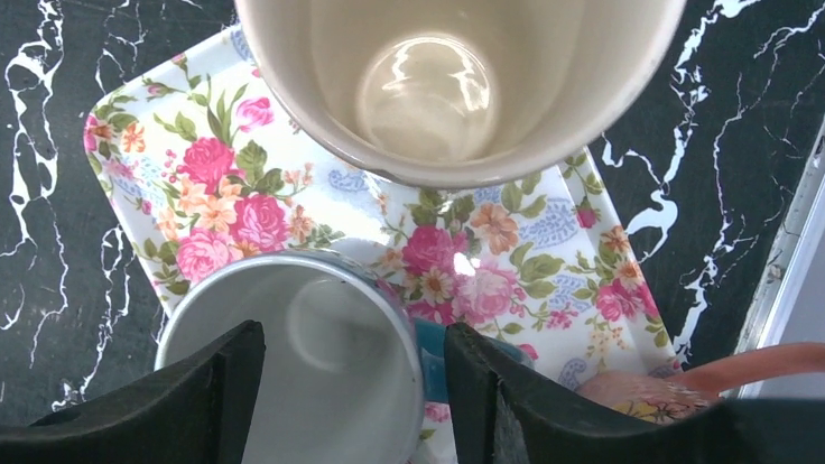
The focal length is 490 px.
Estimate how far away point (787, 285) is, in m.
0.253
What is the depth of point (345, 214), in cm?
24.1
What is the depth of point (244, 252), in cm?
24.7
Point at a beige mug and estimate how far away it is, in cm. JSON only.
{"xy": [453, 92], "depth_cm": 22.5}
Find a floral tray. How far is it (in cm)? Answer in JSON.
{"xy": [506, 258], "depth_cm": 23.9}
